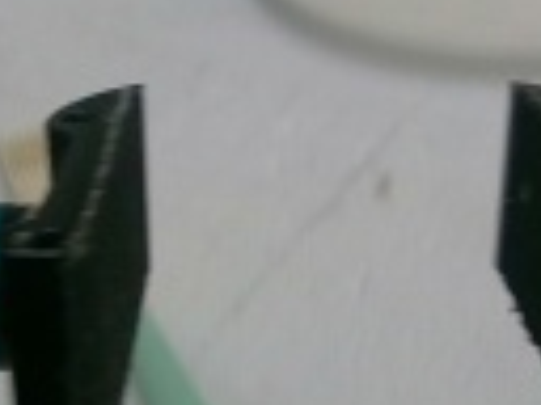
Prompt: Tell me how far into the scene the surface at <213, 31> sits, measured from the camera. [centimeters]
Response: Seen from the camera, the surface at <213, 31> lies at a depth of 35.8cm.

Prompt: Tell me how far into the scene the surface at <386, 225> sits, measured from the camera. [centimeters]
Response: Seen from the camera, the surface at <386, 225> lies at a depth of 26.6cm.

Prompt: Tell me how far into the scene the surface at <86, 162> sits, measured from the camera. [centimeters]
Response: Seen from the camera, the surface at <86, 162> lies at a depth of 8.6cm.

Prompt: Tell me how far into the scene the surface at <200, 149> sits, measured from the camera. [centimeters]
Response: Seen from the camera, the surface at <200, 149> lies at a depth of 29.9cm.

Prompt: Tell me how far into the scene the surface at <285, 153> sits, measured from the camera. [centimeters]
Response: Seen from the camera, the surface at <285, 153> lies at a depth of 29.4cm.

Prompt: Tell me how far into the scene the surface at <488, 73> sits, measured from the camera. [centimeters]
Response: Seen from the camera, the surface at <488, 73> lies at a depth of 32.0cm.

